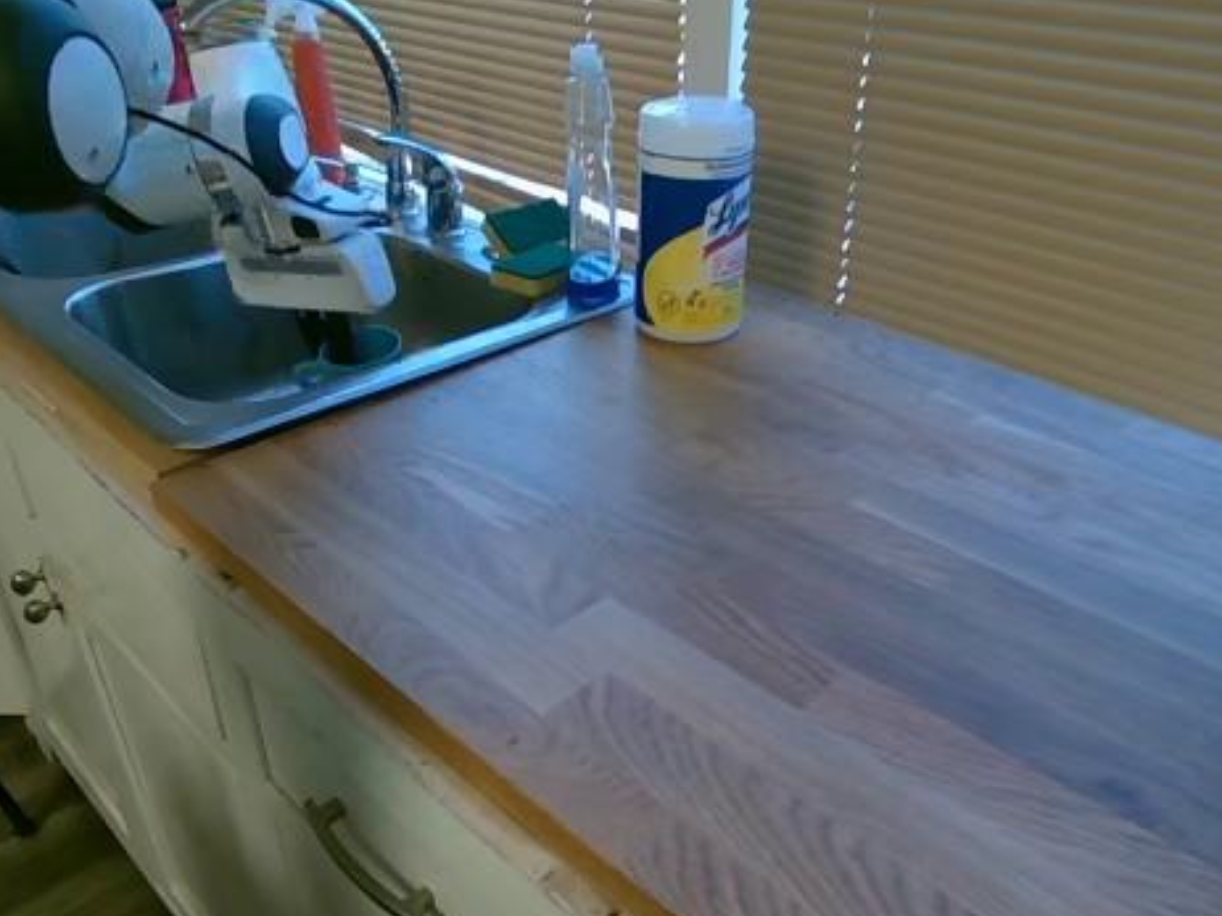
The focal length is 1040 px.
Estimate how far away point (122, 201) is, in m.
0.861
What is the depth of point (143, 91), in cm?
65.4
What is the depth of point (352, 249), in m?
0.965
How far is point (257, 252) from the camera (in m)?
1.038
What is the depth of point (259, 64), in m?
0.903
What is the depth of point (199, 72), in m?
0.904
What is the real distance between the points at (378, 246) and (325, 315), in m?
0.106
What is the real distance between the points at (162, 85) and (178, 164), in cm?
19.1
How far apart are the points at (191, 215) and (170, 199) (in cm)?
2.5
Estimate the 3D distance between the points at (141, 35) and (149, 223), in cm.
28.6
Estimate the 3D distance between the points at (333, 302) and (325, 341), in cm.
6.5
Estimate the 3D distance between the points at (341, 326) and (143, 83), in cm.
42.3
